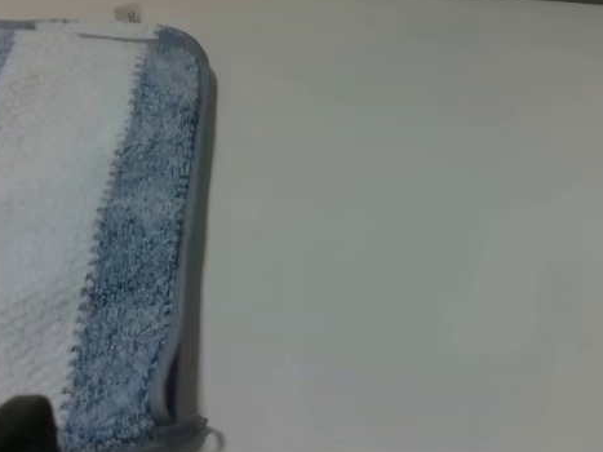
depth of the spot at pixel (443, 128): 551 mm
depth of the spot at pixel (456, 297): 455 mm
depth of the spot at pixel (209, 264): 460 mm
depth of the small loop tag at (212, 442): 388 mm
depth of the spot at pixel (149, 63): 544 mm
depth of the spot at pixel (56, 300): 417 mm
